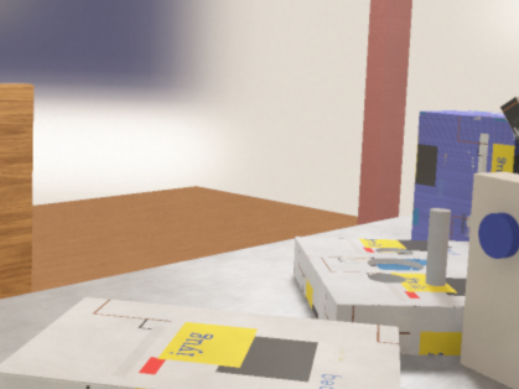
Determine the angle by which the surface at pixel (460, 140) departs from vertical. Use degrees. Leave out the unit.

0

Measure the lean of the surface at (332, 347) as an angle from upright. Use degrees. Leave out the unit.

90

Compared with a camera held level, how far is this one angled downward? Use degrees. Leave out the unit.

9

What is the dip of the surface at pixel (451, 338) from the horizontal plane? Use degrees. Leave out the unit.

90

